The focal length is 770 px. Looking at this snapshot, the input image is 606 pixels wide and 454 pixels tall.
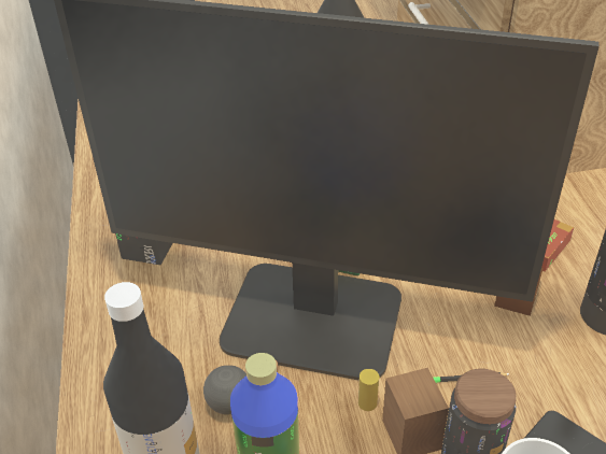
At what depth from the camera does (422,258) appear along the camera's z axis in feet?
2.974

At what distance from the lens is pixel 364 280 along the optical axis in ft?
3.528

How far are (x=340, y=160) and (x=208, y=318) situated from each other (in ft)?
1.065

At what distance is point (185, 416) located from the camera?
2.473 feet

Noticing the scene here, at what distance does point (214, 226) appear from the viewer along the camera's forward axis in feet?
3.145

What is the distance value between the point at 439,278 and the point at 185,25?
0.410 m

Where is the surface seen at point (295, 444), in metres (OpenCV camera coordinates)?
(-0.008, 0.231, 0.816)

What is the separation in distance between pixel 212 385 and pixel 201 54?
0.374 m

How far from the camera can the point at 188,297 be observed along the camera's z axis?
1.071 metres

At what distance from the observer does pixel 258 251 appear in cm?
96.8

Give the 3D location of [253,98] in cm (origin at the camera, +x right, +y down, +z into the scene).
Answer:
(-5.2, -13.6, 82.0)

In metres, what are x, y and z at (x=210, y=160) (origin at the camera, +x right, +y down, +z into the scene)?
(-0.106, -0.076, 0.891)

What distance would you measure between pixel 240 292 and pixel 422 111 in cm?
40.8

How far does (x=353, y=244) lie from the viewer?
920 mm

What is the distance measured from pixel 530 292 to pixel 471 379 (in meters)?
0.166

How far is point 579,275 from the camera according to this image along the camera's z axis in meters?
1.087

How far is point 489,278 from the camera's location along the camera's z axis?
2.953 feet

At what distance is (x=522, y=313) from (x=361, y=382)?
275 millimetres
